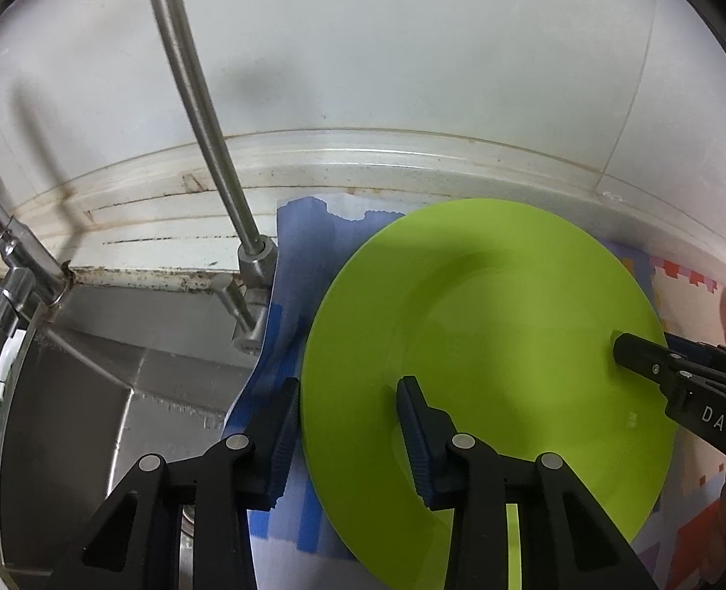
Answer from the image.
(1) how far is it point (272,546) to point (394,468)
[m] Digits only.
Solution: 0.070
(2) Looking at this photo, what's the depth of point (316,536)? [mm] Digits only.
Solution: 100
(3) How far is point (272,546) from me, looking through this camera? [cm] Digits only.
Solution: 9.7
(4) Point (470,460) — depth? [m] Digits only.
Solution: 0.068
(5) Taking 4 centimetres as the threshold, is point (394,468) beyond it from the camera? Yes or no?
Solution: Yes
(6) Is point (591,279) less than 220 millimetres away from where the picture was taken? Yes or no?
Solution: Yes
